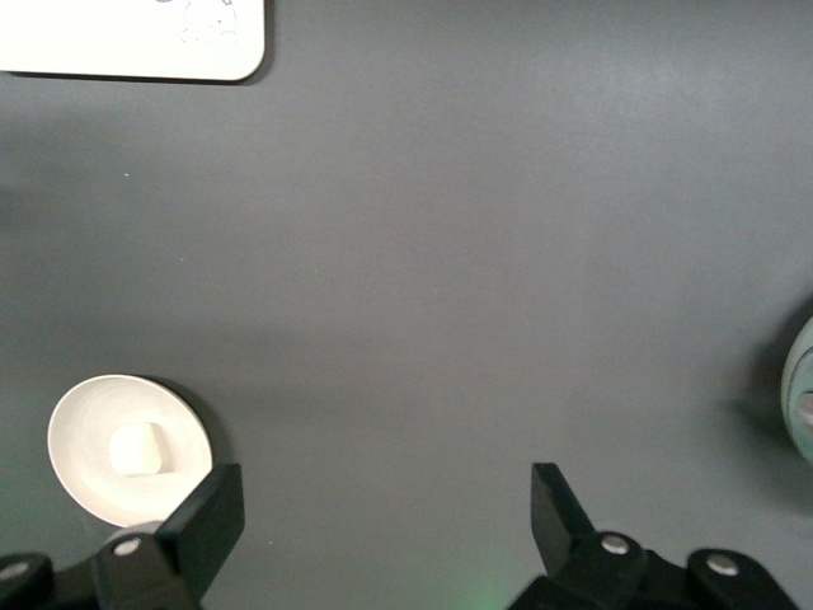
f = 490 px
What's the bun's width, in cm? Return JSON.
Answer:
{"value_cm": 6.3}
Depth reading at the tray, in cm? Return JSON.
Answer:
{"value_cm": 49.2}
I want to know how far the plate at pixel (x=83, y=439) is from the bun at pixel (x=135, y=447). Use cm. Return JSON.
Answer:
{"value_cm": 6.5}
